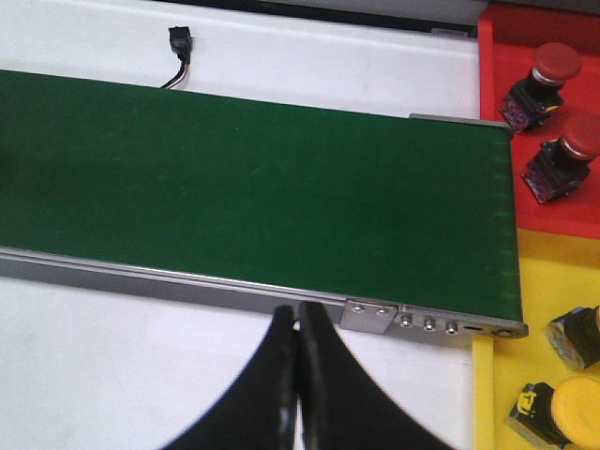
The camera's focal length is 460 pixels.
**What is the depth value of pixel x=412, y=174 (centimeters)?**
33.4 cm

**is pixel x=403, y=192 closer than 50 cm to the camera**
yes

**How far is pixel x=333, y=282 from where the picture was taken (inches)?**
11.7 in

